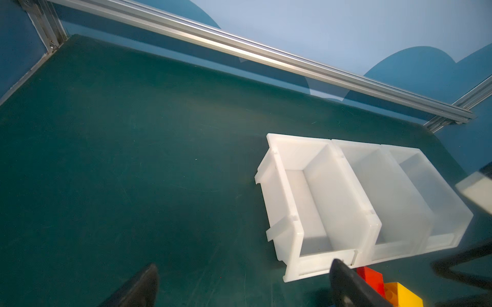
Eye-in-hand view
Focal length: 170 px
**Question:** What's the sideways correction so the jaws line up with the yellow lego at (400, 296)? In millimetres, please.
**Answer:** 214 mm to the right.

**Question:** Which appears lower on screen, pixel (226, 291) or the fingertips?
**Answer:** Pixel (226, 291).

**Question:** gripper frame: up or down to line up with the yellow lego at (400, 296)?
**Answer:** Down.

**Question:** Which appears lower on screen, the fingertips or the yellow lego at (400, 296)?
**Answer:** The yellow lego at (400, 296).

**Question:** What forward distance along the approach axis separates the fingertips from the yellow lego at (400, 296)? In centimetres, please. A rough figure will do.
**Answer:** 7 cm.

